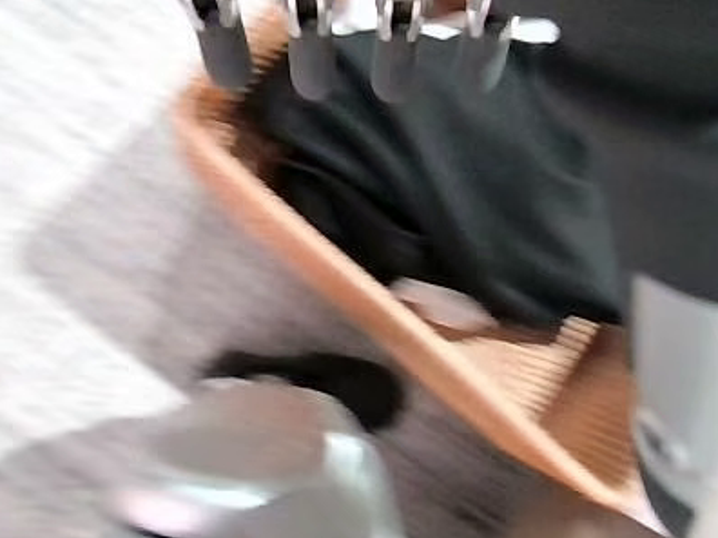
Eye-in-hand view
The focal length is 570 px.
the point at [639, 446] further than 4 centimetres from cam
True or false?
Answer: True.
Work out how far the point at [575, 71] is from the camera's viewpoint.
Answer: Approximately 6.1 centimetres.
Say which is nearer to the lens: the point at [668, 390] or the point at [521, 288].
Answer: The point at [668, 390].
How far does the point at [713, 229] lie from the point of view of this shot?
Answer: Approximately 5.9 centimetres.
camera to the point at [209, 20] longer than camera to the point at [416, 133]? True or false?
Answer: False.
